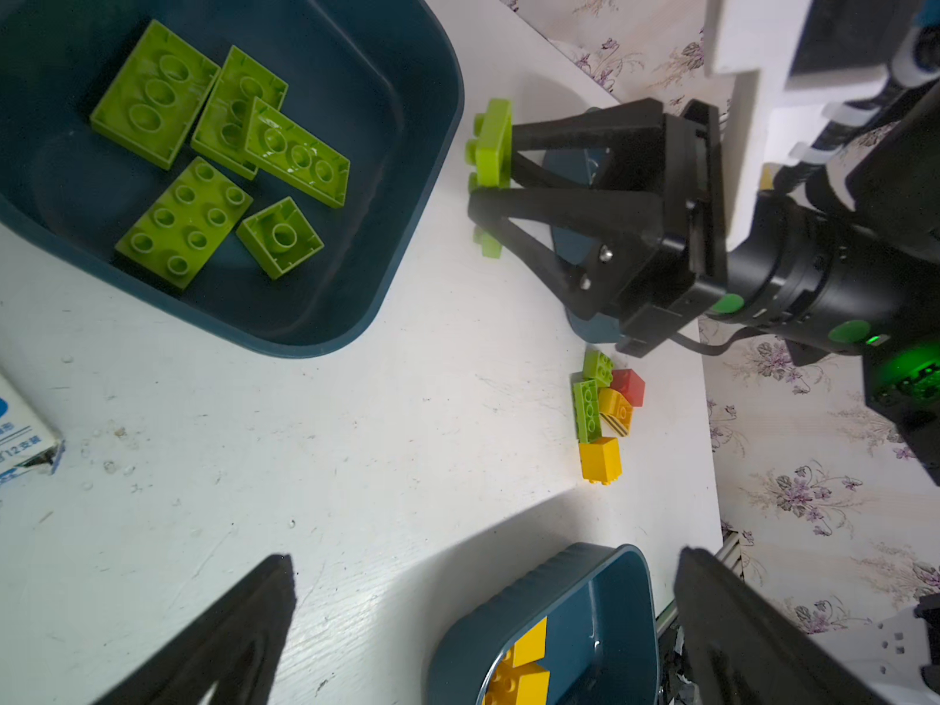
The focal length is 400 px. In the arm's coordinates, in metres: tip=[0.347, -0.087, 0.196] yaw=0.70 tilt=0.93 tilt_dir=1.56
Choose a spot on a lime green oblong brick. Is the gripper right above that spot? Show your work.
Lime green oblong brick: pixel (146, 111)
Going straight down, the gripper lands at: (272, 489)
Offset right in the image ≈ -0.079 m
Offset up in the image ≈ 0.181 m
Image right, in the arm's axes = (cos(yaw), sin(yaw)) = (cos(0.70), sin(0.70)) = (0.765, 0.644)
Image up, in the arm's axes = (-sin(yaw), cos(yaw)) = (-0.644, 0.765)
Move = offset right × image right + offset up × image up = -0.079 × (0.765, 0.644) + 0.181 × (-0.644, 0.765) = (-0.177, 0.088) m
Target = tip + move = (0.347, -0.087) + (-0.177, 0.088) = (0.170, 0.001) m
Distance to move = √((-0.177)² + 0.088²) = 0.198 m
Lined up (within 0.02 m)? 0.198 ≥ 0.02, so no
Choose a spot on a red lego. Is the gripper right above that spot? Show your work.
Red lego: pixel (628, 383)
Going straight down, the gripper lands at: (272, 489)
Offset right in the image ≈ 0.382 m
Offset up in the image ≈ 0.082 m
Image right, in the arm's axes = (cos(yaw), sin(yaw)) = (cos(0.70), sin(0.70)) = (0.765, 0.644)
Image up, in the arm's axes = (-sin(yaw), cos(yaw)) = (-0.644, 0.765)
Move = offset right × image right + offset up × image up = 0.382 × (0.765, 0.644) + 0.082 × (-0.644, 0.765) = (0.239, 0.309) m
Target = tip + move = (0.347, -0.087) + (0.239, 0.309) = (0.586, 0.222) m
Distance to move = √(0.239² + 0.309²) = 0.391 m
Lined up (within 0.02 m)? 0.391 ≥ 0.02, so no
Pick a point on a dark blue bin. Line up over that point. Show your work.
Dark blue bin: pixel (588, 571)
Going straight down, the gripper lands at: (272, 489)
Offset right in the image ≈ 0.235 m
Offset up in the image ≈ -0.079 m
Image right, in the arm's axes = (cos(yaw), sin(yaw)) = (cos(0.70), sin(0.70)) = (0.765, 0.644)
Image up, in the arm's axes = (-sin(yaw), cos(yaw)) = (-0.644, 0.765)
Move = offset right × image right + offset up × image up = 0.235 × (0.765, 0.644) + (-0.079) × (-0.644, 0.765) = (0.231, 0.091) m
Target = tip + move = (0.347, -0.087) + (0.231, 0.091) = (0.578, 0.004) m
Distance to move = √(0.231² + 0.091²) = 0.248 m
Lined up before moving (within 0.02 m)? 0.248 ≥ 0.02, so no
